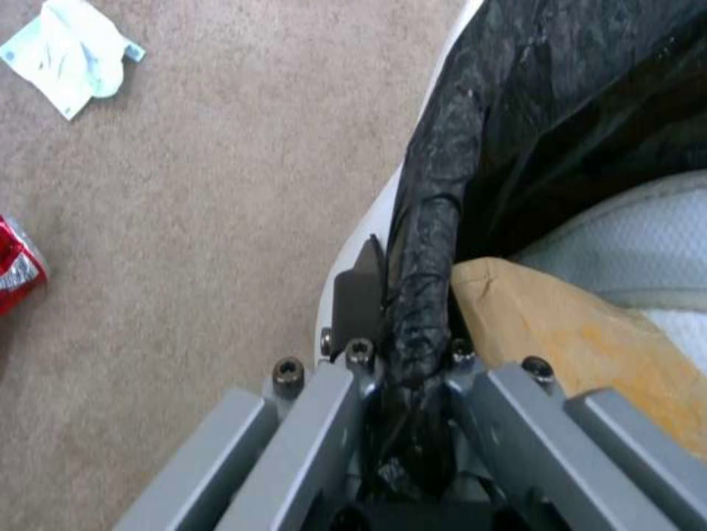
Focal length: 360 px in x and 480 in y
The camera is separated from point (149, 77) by 41.5 cm.
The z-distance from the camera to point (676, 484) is 6.2 cm.
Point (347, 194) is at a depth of 42.9 cm.
